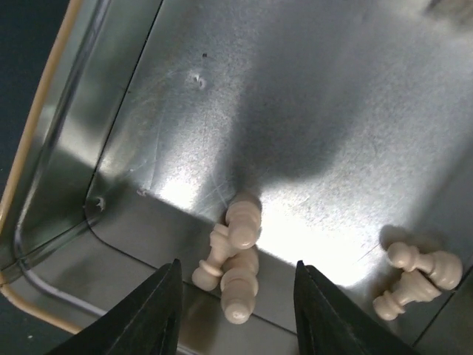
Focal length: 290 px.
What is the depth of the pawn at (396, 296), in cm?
13.1
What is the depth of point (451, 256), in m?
0.127
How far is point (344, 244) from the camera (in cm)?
14.0
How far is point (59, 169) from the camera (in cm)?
10.5
